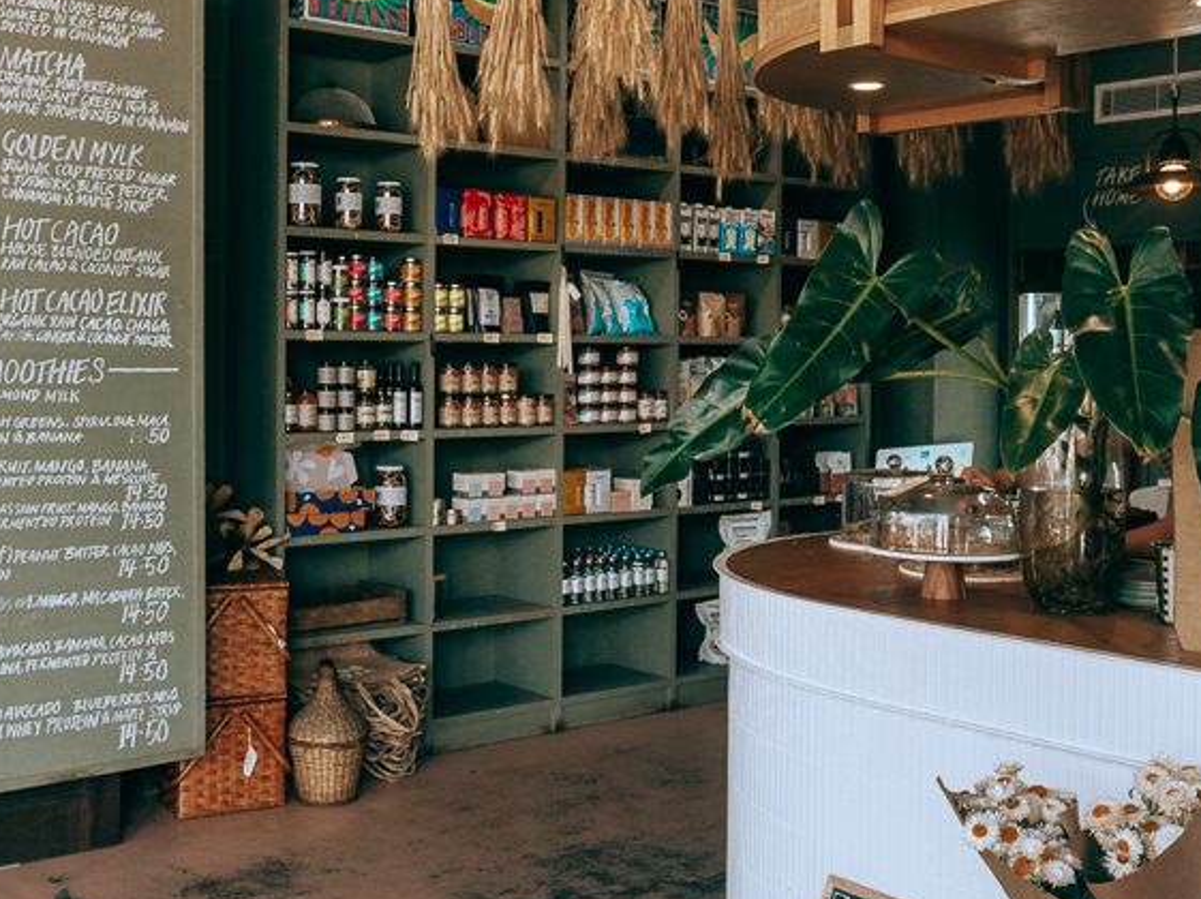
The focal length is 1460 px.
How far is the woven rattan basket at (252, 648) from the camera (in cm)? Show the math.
Opposite edges: (247, 581), (247, 702)
Real size ≈ 37.2 cm
Apparent size = 702 − 581 = 121 px
Depth = focal length × real size ÷ apparent size = 1460 × 37.2 ÷ 121 = 448.9 cm
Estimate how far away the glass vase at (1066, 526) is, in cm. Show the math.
Opposite edges: (1093, 412), (1093, 614)
Real size ≈ 34.8 cm
Apparent size = 614 − 412 = 202 px
Depth = focal length × real size ÷ apparent size = 1460 × 34.8 ÷ 202 = 251.5 cm
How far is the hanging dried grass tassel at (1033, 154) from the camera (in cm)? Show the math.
Opposite edges: (1037, 113), (1037, 194)
Real size ≈ 23.9 cm
Apparent size = 194 − 113 = 81 px
Depth = focal length × real size ÷ apparent size = 1460 × 23.9 ÷ 81 = 430.8 cm
